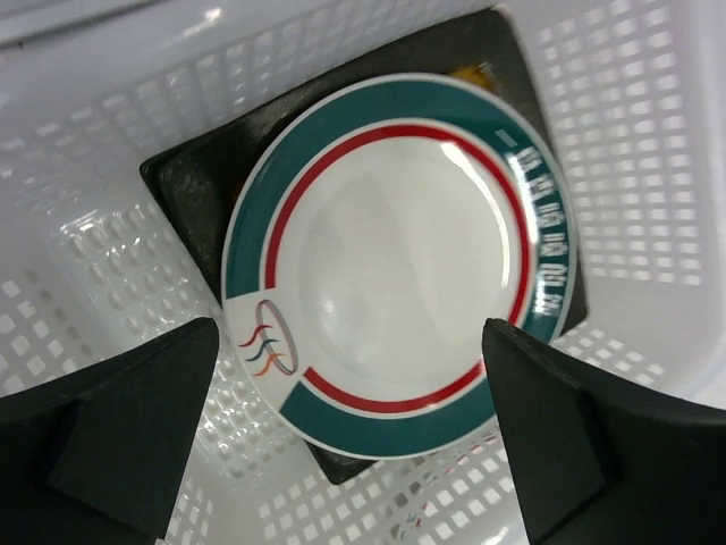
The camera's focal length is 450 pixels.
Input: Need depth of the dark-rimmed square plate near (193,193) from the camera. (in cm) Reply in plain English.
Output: The z-distance from the camera to the dark-rimmed square plate near (193,193) is 19.1 cm.
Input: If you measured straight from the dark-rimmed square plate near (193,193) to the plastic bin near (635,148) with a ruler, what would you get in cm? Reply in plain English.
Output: Taking depth into account, the dark-rimmed square plate near (193,193) and the plastic bin near (635,148) are 22.5 cm apart.
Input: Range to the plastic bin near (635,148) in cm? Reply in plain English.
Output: From the look of it, the plastic bin near (635,148) is 23.4 cm from the camera.
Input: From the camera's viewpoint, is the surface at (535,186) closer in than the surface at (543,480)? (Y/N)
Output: N.
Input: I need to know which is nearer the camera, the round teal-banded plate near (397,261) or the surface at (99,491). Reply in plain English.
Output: Looking at the round teal-banded plate near (397,261) and the surface at (99,491), what sits nearer the lens is the surface at (99,491).
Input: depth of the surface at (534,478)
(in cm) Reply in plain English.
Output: The surface at (534,478) lies at roughly 10.6 cm from the camera.
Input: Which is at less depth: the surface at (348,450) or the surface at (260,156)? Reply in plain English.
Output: The nearer to the camera, of the surface at (348,450) and the surface at (260,156), is the surface at (260,156).
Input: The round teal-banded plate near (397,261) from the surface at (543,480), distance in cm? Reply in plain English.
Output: The straight-line distance between the round teal-banded plate near (397,261) and the surface at (543,480) is 15.6 cm.
